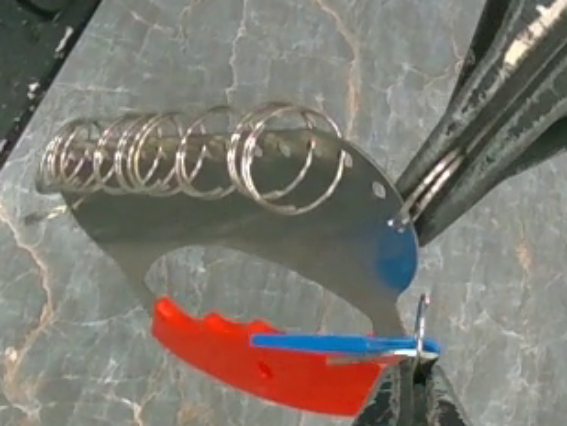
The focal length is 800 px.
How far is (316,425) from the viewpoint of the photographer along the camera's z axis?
0.47m

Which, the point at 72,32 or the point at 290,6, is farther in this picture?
the point at 290,6

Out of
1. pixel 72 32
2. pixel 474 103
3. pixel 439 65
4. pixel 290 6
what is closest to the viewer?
pixel 474 103

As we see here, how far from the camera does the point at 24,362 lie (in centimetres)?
39.6

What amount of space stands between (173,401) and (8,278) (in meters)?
0.10

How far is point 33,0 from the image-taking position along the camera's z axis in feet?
1.38

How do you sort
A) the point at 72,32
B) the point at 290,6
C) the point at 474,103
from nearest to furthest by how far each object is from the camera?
the point at 474,103 < the point at 72,32 < the point at 290,6

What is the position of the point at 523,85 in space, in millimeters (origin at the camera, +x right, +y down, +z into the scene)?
(48, -25, 154)

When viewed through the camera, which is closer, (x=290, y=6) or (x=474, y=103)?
(x=474, y=103)

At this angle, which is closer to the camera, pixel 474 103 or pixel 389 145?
pixel 474 103

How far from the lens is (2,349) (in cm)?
39.2

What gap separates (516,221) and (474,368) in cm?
12.0

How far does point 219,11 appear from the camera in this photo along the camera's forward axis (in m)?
0.48

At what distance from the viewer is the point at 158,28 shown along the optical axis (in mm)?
462

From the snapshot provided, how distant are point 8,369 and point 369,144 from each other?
25.5cm

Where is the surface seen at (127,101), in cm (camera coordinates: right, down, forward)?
(-7.9, -5.7, 44.4)

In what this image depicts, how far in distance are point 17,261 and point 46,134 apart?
2.54 inches

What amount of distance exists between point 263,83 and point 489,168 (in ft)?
1.12

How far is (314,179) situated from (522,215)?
0.45 metres

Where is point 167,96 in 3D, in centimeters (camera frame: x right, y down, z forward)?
(-6.0, -6.2, 45.7)

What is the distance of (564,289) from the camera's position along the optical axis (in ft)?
1.95

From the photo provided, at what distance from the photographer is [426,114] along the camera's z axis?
551 mm

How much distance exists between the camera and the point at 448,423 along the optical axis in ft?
0.35
